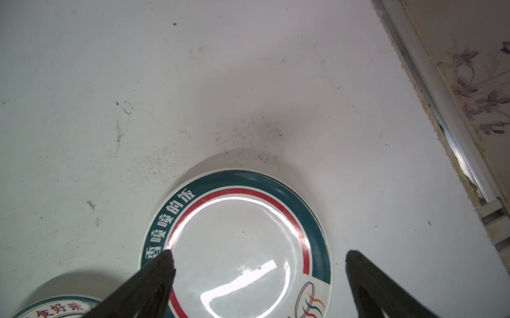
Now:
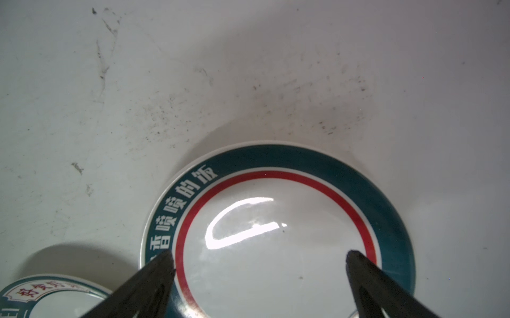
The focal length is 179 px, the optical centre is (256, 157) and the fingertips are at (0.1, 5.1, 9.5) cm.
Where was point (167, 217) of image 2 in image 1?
[159, 230]
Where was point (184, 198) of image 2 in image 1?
[172, 214]
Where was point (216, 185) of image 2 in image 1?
[194, 202]
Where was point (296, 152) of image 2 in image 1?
[247, 174]
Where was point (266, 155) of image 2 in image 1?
[228, 178]
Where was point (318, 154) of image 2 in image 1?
[261, 175]
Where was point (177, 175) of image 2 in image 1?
[167, 197]
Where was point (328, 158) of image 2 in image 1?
[268, 178]
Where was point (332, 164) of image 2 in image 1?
[271, 182]
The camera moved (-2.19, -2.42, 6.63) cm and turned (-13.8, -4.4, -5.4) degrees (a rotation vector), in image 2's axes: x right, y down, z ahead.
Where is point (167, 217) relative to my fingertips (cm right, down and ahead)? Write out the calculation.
In image 1: (159, 230)
Lens distortion: small
Without the rotation = (159, 230) rotated by (13.8, 4.4, 5.4) degrees = (177, 174)
Disparity in y = 174 - 217 = -43 px
Pixels from centre = 174 - 157 = 17 px
Depth = (focal length * move down - pixels from centre * move ahead) / disparity = (179 * (-2.42) - 17 * 6.63) / (-43) = (-433.18 - 112.71) / (-43) = -545.89 / (-43) = 12.7 cm
Right of the camera ~ -6.3 cm
Down from the camera ~ 3.9 cm
Offset = (right, down, depth) - fingertips = (-6.3, 3.9, 12.7) - (0.1, 5.1, 9.5) = (-6.4, -1.2, 3.2) cm
Between the fingers? no
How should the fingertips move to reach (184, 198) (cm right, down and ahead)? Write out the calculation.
In image 1: (172, 214)
Lens distortion: small
Without the rotation = (172, 214) rotated by (13.8, 4.4, 5.4) degrees = (189, 161)
Disparity in y = 161 - 198 = -37 px
Pixels from centre = 161 - 157 = 4 px
Depth = (focal length * move down - pixels from centre * move ahead) / disparity = (179 * (-2.42) - 4 * 6.63) / (-37) = (-433.18 - 26.52) / (-37) = -459.7 / (-37) = 12.4 cm
Right of the camera ~ -5.0 cm
Down from the camera ~ 2.6 cm
Offset = (right, down, depth) - fingertips = (-5.0, 2.6, 12.4) - (0.1, 5.1, 9.5) = (-5.1, -2.5, 2.9) cm
Between the fingers? no
